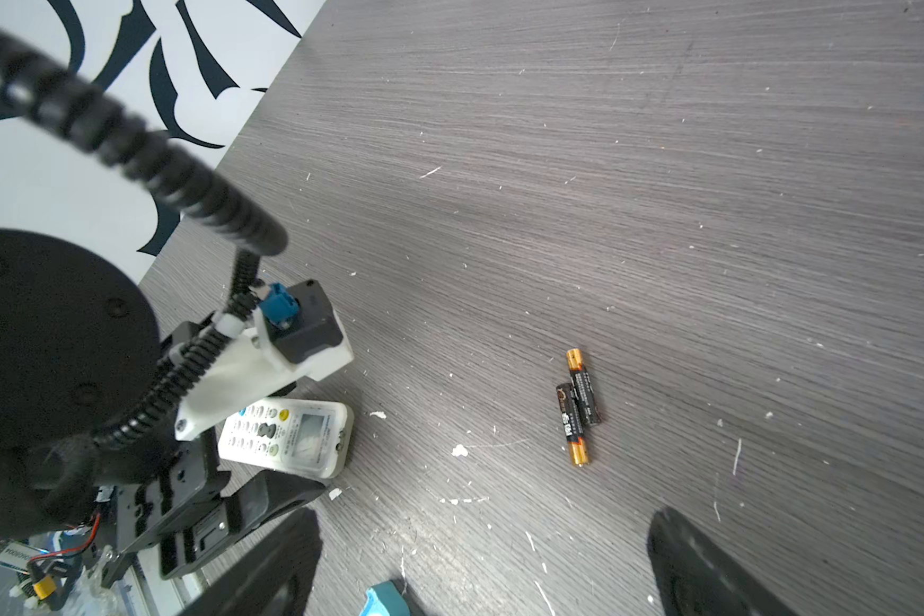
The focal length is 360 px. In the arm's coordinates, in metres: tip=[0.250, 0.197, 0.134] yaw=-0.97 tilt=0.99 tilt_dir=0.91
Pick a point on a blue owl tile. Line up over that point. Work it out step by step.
Blue owl tile: at (386, 611)
Where the gripper would land: (578, 515)
Gap right in the picture ~ -0.109 m
Gap up in the picture ~ -0.044 m
Picture right, in the arm's axes = (cos(yaw), sin(yaw)) = (cos(-0.97), sin(-0.97)) = (0.565, -0.825)
Picture up, in the arm's axes = (-sin(yaw), cos(yaw)) = (0.825, 0.565)
Move = gap right * picture right + gap up * picture up = -0.109 * (0.565, -0.825) + (-0.044) * (0.825, 0.565) = (-0.098, 0.065) m
New position = tip + move = (0.250, 0.197) + (-0.098, 0.065) = (0.152, 0.262) m
Length of the move = sqrt((-0.098)**2 + 0.065**2) = 0.118 m
Lined up already (within 0.02 m)? 0.118 >= 0.02, so no
